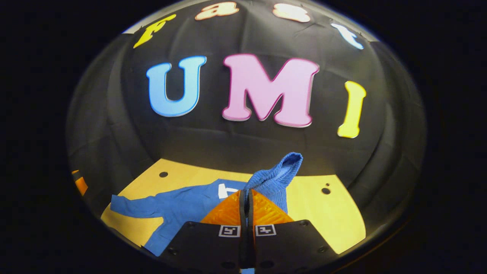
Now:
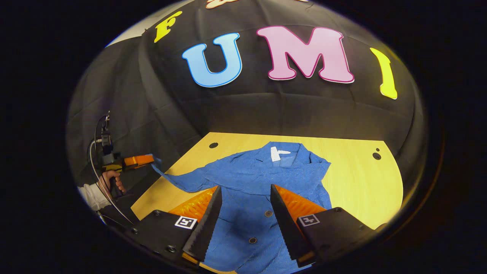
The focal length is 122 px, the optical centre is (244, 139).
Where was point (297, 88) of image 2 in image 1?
[250, 127]
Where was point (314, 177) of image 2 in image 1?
hidden
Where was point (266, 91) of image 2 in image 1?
[218, 128]
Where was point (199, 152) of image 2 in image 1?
[149, 179]
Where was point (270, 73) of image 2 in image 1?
[224, 111]
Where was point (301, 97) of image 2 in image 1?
[252, 137]
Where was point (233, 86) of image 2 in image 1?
[185, 118]
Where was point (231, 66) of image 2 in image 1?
[187, 96]
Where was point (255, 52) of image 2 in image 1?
[215, 84]
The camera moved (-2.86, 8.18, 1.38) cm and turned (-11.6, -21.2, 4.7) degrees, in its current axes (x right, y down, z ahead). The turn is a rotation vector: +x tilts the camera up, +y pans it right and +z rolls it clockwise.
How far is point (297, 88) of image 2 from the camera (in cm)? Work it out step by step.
In image 1: (250, 127)
Lens distortion: too large to triangulate
Estimated depth ≈ 42.5 cm
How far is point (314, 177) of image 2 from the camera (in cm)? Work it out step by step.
In image 1: hidden, so can't triangulate
Estimated depth ≈ 33.5 cm
